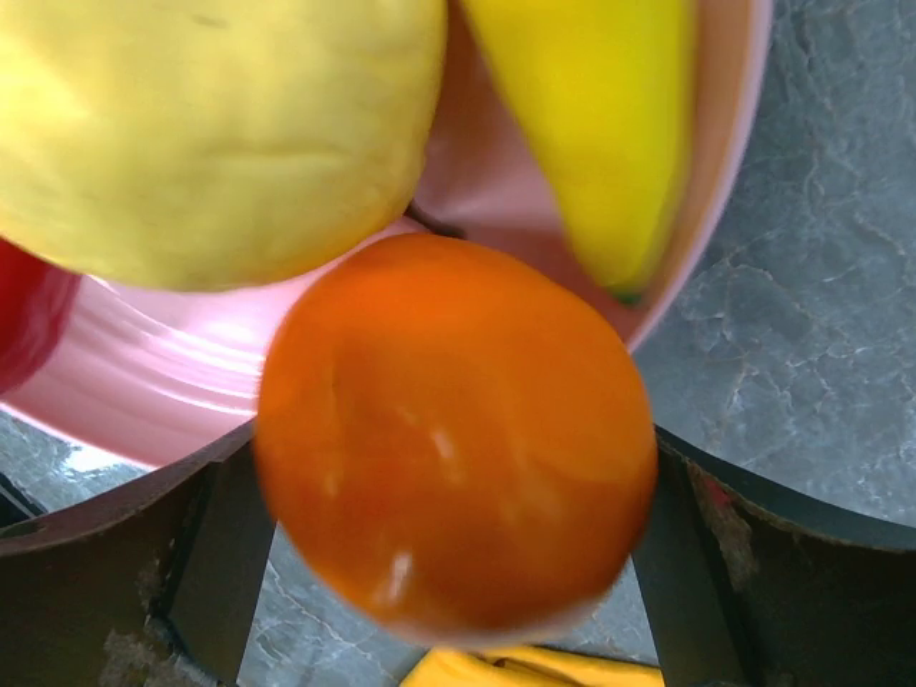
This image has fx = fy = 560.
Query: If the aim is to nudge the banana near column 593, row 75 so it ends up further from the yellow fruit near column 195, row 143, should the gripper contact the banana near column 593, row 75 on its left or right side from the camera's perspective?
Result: left
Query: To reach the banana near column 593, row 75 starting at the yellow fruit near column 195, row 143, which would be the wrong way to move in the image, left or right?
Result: left
